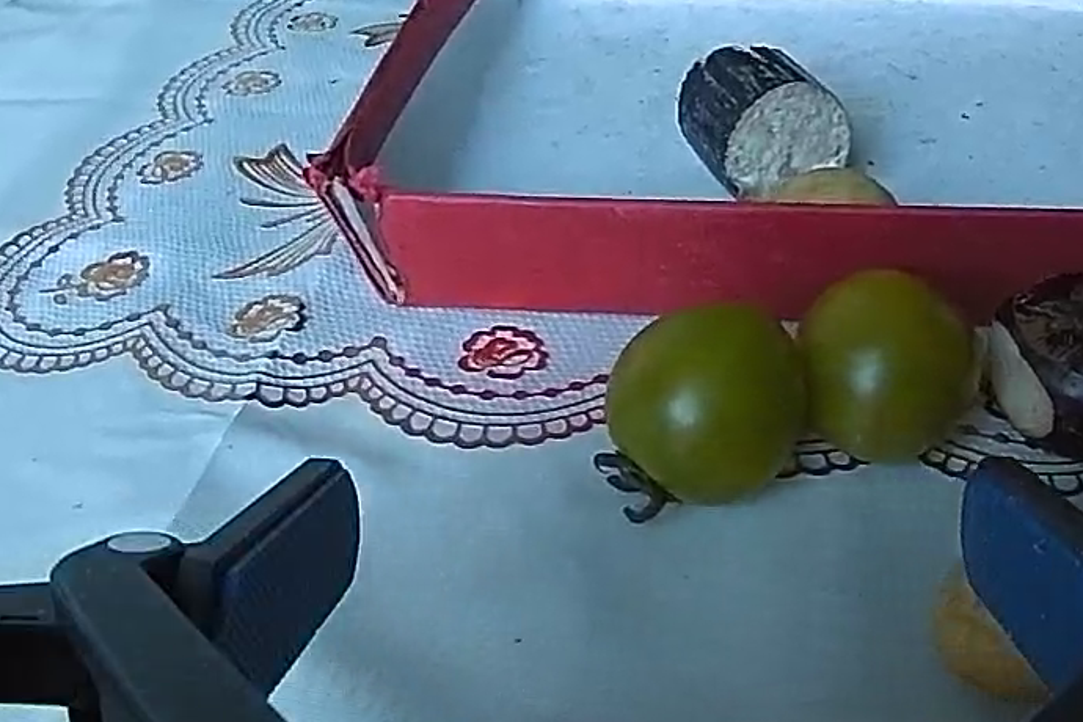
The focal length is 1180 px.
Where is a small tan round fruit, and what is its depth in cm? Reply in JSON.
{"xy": [967, 663], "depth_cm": 16.1}
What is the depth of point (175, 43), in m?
0.370
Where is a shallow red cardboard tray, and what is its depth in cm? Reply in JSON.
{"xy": [539, 251], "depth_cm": 23.1}
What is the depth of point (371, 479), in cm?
20.2
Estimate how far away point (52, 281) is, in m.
0.252
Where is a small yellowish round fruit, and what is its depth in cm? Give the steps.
Position in the image: (705, 394)
Opposite edges: (641, 469), (782, 328)
Size in pixels = sqrt((782 - 641)^2 + (469 - 328)^2) = 199 px
Physical size: about 3.3 cm
Distance = focal length * physical size / size in pixels = 1180 * 3.3 / 199 = 19.6 cm
